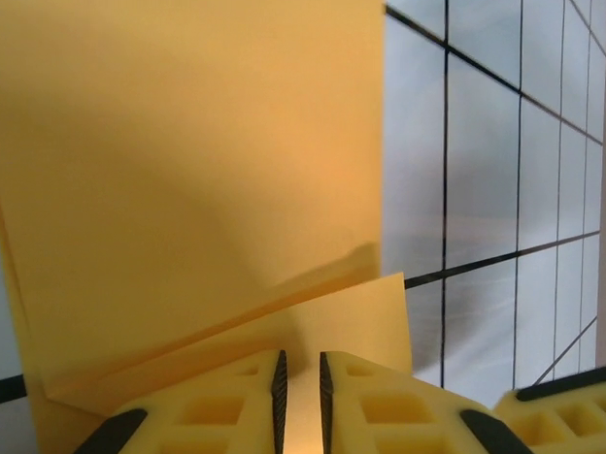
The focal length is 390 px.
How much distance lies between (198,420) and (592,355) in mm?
521

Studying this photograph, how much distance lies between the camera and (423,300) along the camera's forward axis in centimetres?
16.1

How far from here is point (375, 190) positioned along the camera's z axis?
13.4cm

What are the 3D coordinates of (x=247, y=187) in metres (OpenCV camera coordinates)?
(-0.014, -0.010, 0.096)

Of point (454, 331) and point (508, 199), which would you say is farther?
point (508, 199)

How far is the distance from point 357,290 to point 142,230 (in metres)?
0.069

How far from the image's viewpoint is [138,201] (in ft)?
0.253

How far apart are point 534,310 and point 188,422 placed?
0.913 feet

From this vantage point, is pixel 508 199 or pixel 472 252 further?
pixel 508 199

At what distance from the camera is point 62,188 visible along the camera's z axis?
68 mm

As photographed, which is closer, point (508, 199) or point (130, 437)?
point (130, 437)

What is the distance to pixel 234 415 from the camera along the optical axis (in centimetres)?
7.0

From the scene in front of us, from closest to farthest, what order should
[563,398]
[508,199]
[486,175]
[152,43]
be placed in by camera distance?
1. [152,43]
2. [563,398]
3. [486,175]
4. [508,199]

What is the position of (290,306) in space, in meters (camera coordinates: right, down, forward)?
(-0.003, 0.022, 0.107)

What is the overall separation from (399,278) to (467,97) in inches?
4.12

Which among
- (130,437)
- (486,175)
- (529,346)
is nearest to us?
(130,437)

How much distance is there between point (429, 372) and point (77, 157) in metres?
0.156

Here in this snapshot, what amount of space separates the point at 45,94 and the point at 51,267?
30 mm

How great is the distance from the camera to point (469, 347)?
0.642 ft

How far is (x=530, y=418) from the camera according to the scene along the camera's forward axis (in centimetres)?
10.8

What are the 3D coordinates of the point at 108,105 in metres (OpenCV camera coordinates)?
(-0.037, -0.023, 0.073)

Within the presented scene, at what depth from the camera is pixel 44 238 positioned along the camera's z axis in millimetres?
66

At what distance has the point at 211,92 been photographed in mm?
88
